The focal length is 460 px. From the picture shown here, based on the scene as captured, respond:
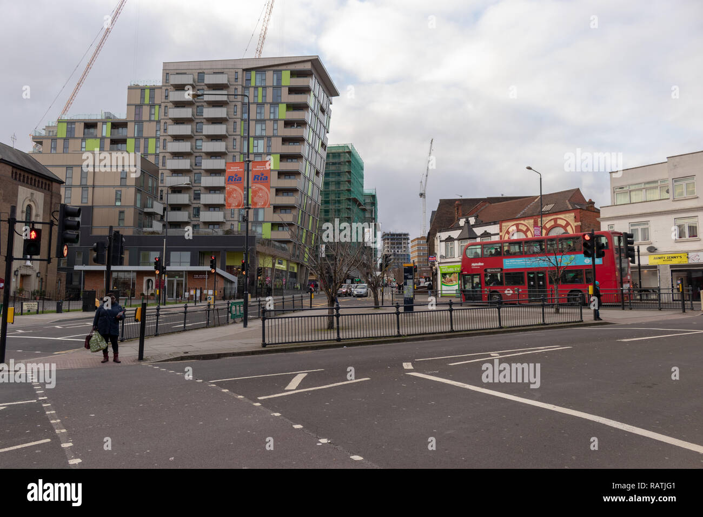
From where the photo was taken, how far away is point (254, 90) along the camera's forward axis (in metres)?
73.9

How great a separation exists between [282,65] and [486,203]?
3917cm

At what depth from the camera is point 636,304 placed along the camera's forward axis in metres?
26.8

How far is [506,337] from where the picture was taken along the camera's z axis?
49.1ft

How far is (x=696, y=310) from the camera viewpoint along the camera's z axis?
25031mm

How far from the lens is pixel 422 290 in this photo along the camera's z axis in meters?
64.2

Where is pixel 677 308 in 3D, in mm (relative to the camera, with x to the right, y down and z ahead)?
(18312, 2807, 25547)

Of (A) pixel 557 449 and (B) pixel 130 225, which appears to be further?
(B) pixel 130 225

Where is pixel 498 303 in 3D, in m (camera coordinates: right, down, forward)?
(5.56, 1.70, 17.17)

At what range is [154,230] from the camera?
59.0m

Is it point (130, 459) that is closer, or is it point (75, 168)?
point (130, 459)

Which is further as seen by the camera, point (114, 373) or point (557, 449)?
point (114, 373)

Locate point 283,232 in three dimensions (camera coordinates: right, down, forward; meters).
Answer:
(-10.48, -4.02, 69.75)

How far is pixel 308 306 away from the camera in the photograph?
112ft

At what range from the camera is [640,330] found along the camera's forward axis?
15.8 metres

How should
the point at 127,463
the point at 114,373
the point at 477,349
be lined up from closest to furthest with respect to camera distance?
the point at 127,463
the point at 114,373
the point at 477,349

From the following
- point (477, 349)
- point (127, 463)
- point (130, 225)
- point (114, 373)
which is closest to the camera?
point (127, 463)

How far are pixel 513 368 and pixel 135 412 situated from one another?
6618 mm

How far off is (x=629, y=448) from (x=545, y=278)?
2688 centimetres

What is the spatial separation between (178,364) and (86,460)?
722 centimetres

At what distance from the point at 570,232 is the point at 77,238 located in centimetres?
4429

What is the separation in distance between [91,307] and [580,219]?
44.3 metres

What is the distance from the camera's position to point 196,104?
241ft
